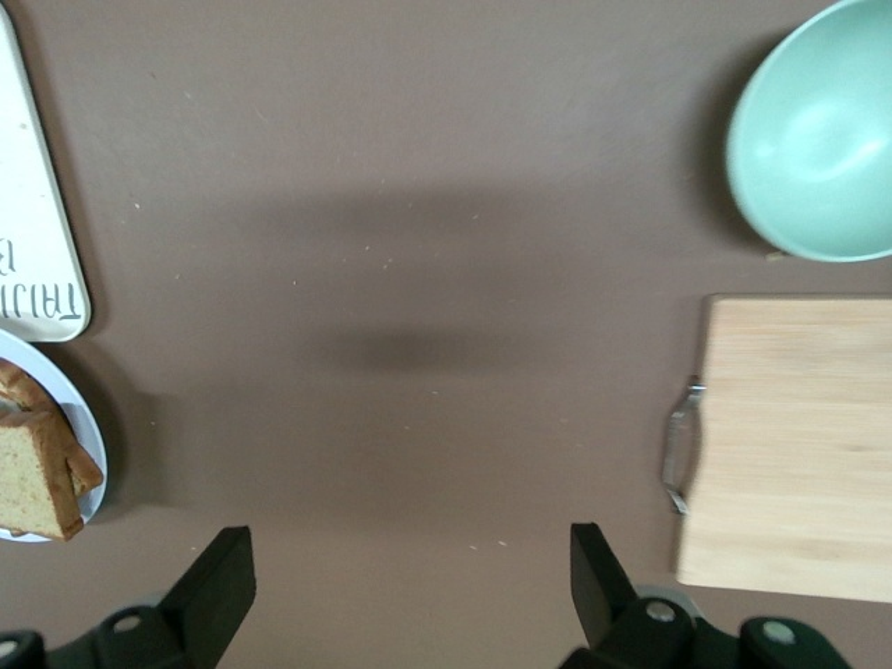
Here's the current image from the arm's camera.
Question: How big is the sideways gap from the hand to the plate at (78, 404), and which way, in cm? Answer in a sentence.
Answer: Lining my fingers up with the plate at (78, 404) takes a sideways move of 29.0 centimetres left.

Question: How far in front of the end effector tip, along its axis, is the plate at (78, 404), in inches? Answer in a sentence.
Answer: Ignoring sideways offset, the plate at (78, 404) is ahead of the fingertips along the tool axis by 10.8 inches.

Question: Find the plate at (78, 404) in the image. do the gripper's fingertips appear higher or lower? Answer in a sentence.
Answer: The gripper's fingertips are lower in the image.

